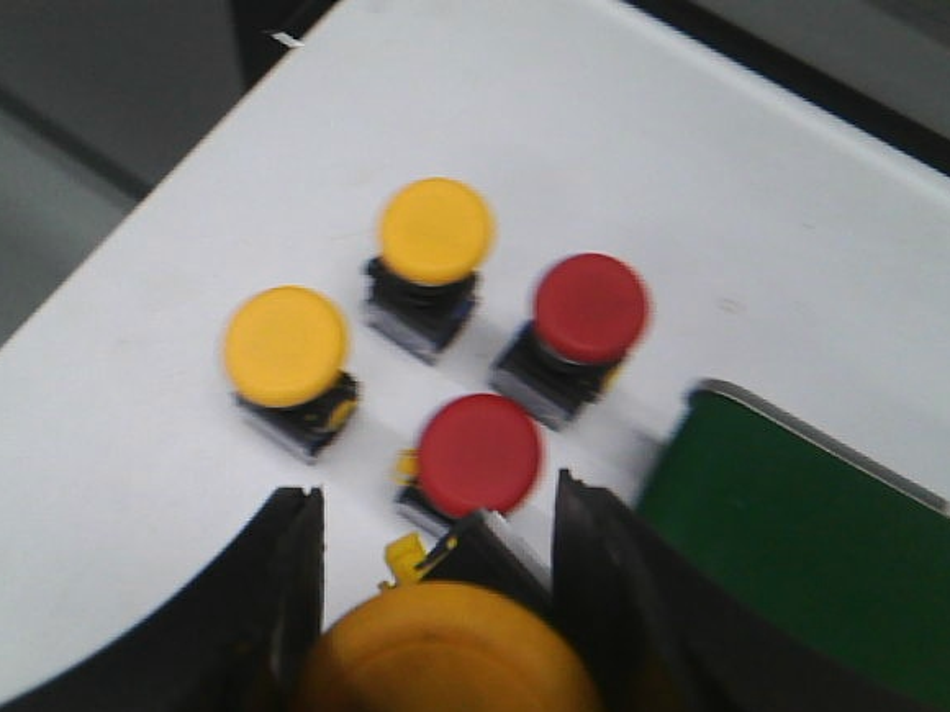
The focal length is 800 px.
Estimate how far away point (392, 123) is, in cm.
35.8
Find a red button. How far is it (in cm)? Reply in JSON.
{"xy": [480, 442], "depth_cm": 23.1}
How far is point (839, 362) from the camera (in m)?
0.329
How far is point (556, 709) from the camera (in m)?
0.091
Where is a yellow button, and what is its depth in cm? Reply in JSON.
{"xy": [438, 225], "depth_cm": 25.5}
